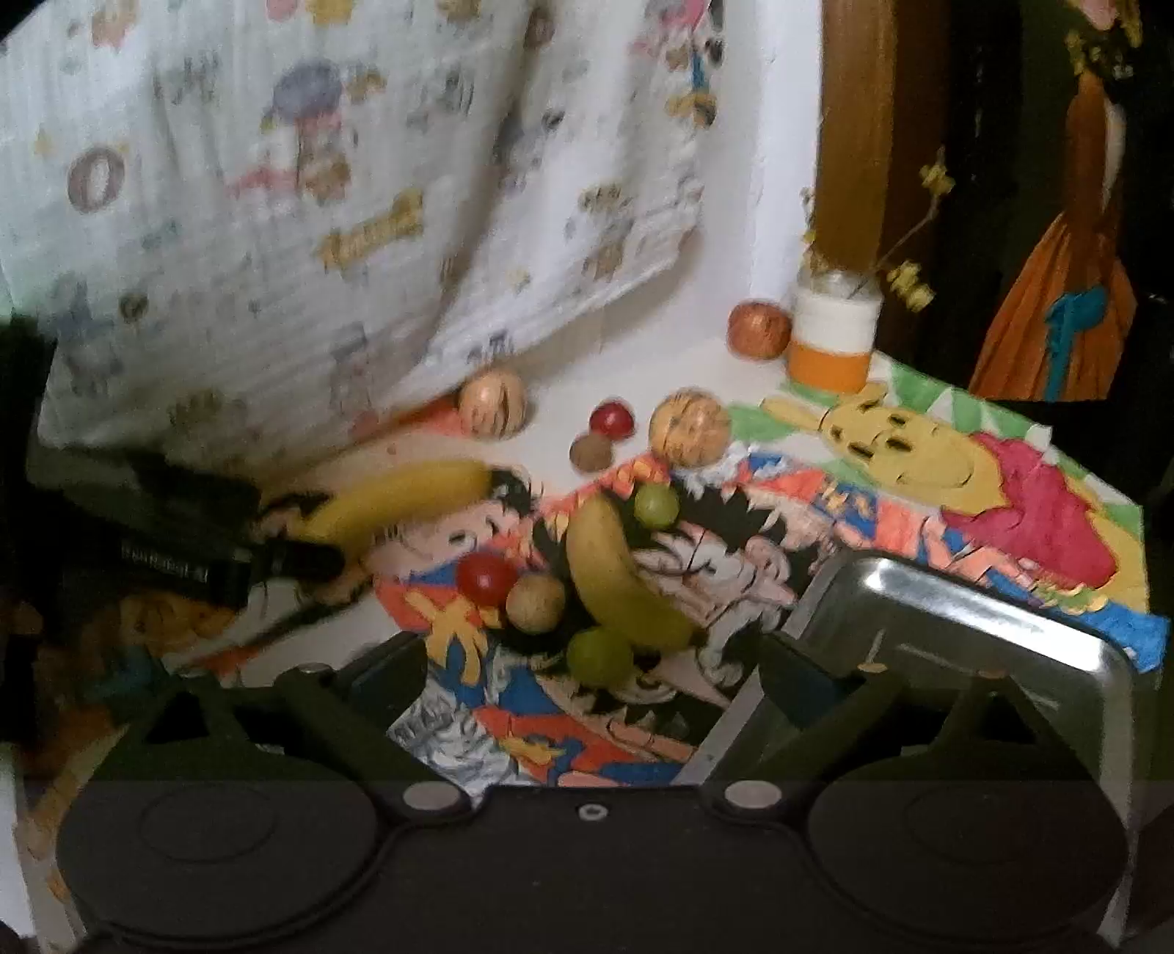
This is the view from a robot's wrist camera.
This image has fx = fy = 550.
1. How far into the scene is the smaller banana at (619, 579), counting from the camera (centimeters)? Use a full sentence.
The camera is separated from the smaller banana at (619, 579) by 24.4 centimeters.
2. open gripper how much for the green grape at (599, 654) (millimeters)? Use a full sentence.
Width-wise, the green grape at (599, 654) comes in at 31 millimeters.
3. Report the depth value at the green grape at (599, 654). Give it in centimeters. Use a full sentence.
The camera sees the green grape at (599, 654) at a depth of 22.4 centimeters.
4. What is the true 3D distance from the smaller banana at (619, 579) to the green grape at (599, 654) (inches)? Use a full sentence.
The green grape at (599, 654) lies at a distance from the smaller banana at (619, 579) of about 1.4 inches.
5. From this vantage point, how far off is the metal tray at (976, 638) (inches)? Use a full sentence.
The z-distance from the camera to the metal tray at (976, 638) is 9.1 inches.
